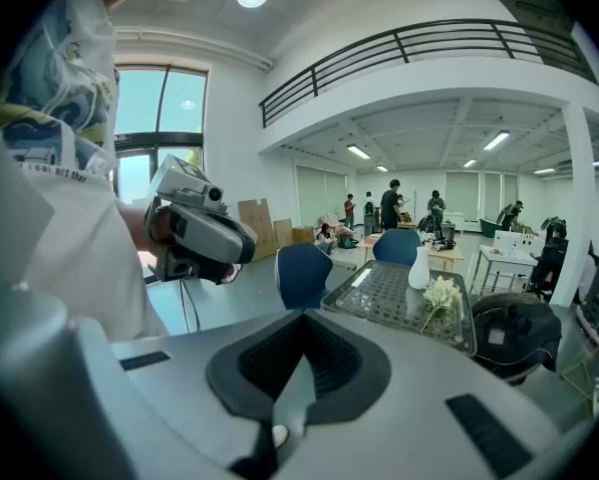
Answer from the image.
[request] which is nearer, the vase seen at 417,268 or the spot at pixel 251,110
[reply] the vase seen at 417,268
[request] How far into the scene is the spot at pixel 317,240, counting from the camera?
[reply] 3.9 meters
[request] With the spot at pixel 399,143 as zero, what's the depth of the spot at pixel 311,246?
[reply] -2.0 meters
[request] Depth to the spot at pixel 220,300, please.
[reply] 1.9 meters
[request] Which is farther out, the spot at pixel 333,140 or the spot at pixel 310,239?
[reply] the spot at pixel 310,239
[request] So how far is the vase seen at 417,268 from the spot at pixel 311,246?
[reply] 0.7 meters
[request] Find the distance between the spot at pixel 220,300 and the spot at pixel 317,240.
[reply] 2.7 meters
